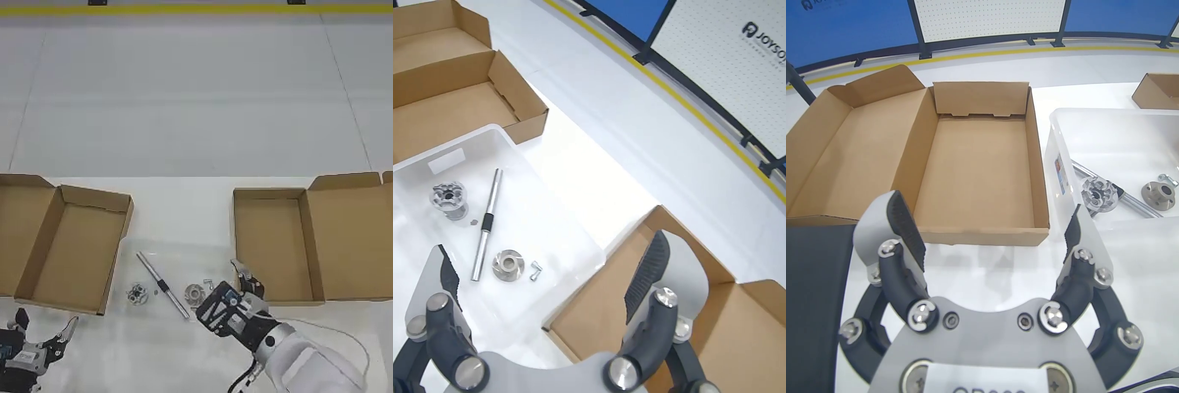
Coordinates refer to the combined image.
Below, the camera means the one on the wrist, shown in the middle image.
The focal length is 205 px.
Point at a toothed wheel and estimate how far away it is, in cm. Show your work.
Pixel: (448, 197)
Edges: (432, 204), (466, 199)
Size in the image = sqrt((466 - 432)^2 + (204 - 199)^2) = 34 px
True size: about 5.2 cm
Depth = focal length * true size / size in the image = 205 * 5.2 / 34 = 31.4 cm
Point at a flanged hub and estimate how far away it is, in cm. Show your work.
Pixel: (507, 264)
Edges: (491, 265), (524, 265)
Size in the image = 524 - 491 = 33 px
True size: about 5.4 cm
Depth = focal length * true size / size in the image = 205 * 5.4 / 33 = 33.5 cm
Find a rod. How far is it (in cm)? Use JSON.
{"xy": [485, 225], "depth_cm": 35.3}
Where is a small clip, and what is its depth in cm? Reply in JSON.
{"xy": [533, 277], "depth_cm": 35.4}
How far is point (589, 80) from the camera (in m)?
1.250
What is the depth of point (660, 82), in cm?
138.6
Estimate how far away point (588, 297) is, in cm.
36.0
